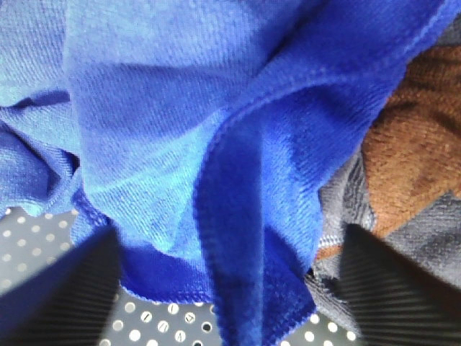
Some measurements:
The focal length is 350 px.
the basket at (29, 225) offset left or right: left 11.4cm
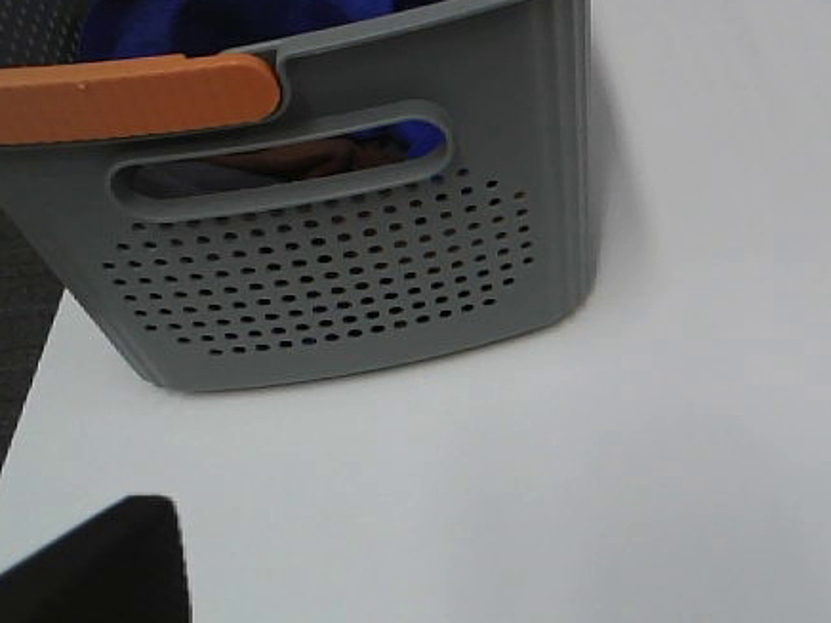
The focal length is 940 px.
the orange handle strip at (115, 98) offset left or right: left 13.6cm
